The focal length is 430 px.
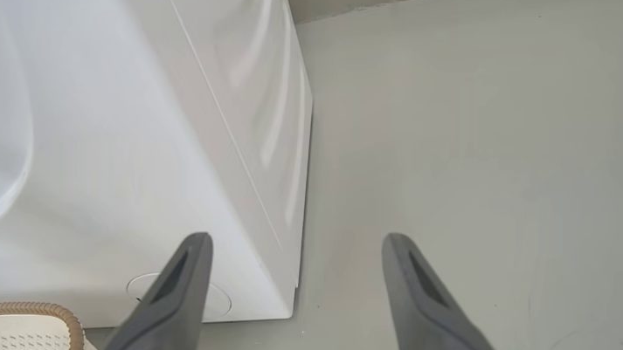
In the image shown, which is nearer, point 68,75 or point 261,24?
point 68,75

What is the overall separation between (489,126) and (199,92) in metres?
0.47

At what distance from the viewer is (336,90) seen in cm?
76.9

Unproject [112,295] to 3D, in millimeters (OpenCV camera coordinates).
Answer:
(-213, 130, 449)

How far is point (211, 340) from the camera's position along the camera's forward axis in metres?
0.49

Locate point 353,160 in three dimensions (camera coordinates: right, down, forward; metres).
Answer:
(0.060, -0.021, 0.639)

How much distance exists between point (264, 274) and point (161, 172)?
0.491 ft

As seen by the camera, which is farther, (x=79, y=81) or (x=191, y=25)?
(x=191, y=25)

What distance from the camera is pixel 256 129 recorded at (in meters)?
0.41

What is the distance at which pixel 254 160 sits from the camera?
0.39 meters

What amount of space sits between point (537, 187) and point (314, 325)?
0.31 m

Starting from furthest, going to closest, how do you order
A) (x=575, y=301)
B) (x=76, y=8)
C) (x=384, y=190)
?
(x=384, y=190) > (x=575, y=301) > (x=76, y=8)

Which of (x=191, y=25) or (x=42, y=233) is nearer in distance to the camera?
(x=191, y=25)

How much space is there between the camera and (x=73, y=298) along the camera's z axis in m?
0.46

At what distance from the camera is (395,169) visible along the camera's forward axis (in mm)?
608

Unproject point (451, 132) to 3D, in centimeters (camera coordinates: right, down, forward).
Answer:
(19.9, -6.1, 63.7)

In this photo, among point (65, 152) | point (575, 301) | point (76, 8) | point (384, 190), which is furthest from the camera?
point (384, 190)

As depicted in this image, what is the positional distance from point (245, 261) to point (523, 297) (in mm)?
284

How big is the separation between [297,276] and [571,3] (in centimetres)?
70.0

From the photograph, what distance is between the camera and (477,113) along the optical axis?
2.132 ft

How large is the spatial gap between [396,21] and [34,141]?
0.76 meters

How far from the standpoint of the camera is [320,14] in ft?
3.17

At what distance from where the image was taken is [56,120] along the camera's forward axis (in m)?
0.27
